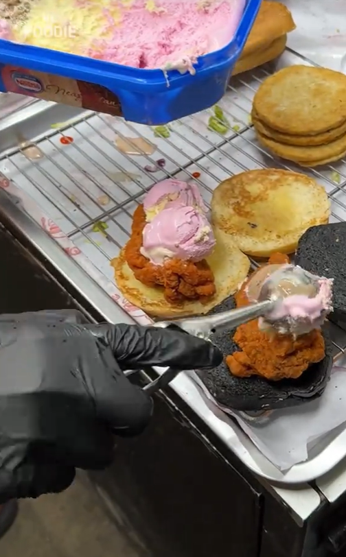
Find the depth of the melting ice cream at pixel (294, 300). -> 78.2 centimeters
gripper aperture needed for the scoop of pink ice cream at pixel (178, 236)? -> 6.0 centimeters
Judging by the image, how wide do you think the fried chicken fillet at pixel (272, 347) is? -> 7.6 centimeters
Any idea how wide the melting ice cream at pixel (294, 300) is? -> 6.5 centimeters
Measure the fried chicken fillet at pixel (272, 347) to the melting ice cream at pixel (294, 300), straight line. -> 4.3 centimeters
